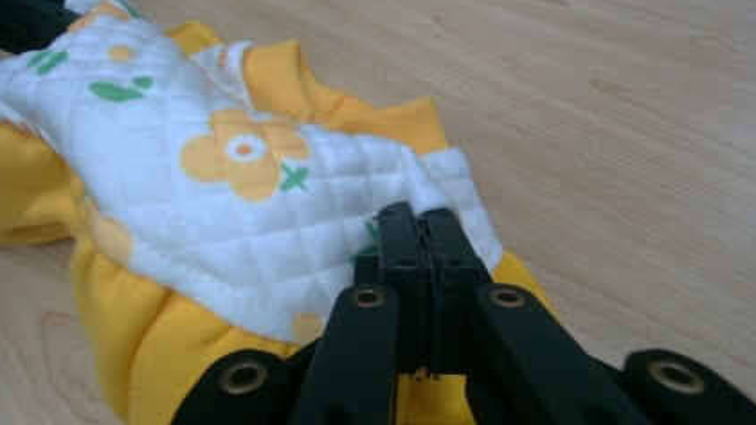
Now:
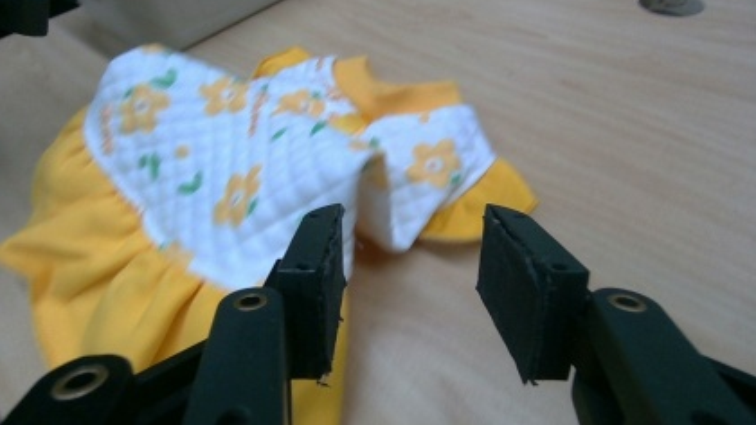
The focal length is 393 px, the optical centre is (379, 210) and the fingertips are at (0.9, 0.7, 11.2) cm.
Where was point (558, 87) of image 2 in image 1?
[588, 91]
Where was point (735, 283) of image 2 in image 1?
out of view
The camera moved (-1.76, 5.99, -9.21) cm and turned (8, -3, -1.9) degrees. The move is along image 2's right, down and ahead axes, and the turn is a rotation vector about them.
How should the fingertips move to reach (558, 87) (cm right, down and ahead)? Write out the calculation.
Same point in image 1: (588, 91)
Lens distortion: small
Corrected for the turn = (588, 91) rotated by (-8, 3, 1.9) degrees = (611, 153)
Parallax in y = 153 - 87 = 66 px
Pixels from centre = 153 - 210 = -57 px
Depth = (focal length × move down - pixels from centre × move ahead) / parallax = (393 × 5.99 - (-57) × (-9.21)) / 66 = (2354.07 - 524.97) / 66 = 1829.1 / 66 = 27.7 cm
Right of the camera = (x - centre x) × depth / focal length = (558 - 379) × 27.7 / 393 = 12.6 cm
Down from the camera = (y - centre y) × depth / focal length = (87 - 210) × 27.7 / 393 = -8.7 cm
From the fingertips = (right, down, depth) - fingertips = (12.6, -8.7, 27.7) - (0.9, 0.7, 11.2) = (11.7, -9.4, 16.5) cm
Would the fingertips close on that exact spot? no
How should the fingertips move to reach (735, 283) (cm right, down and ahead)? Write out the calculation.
Same point in image 1: out of view, so can't triangulate
Depth by eye ≈ 17.4 cm
Right of the camera ≈ 15.9 cm
Down from the camera ≈ 3.3 cm
From the fingertips = (right, down, depth) - fingertips = (15.9, 3.3, 17.4) - (0.9, 0.7, 11.2) = (15.0, 2.6, 6.2) cm
Would the fingertips close on that exact spot? no
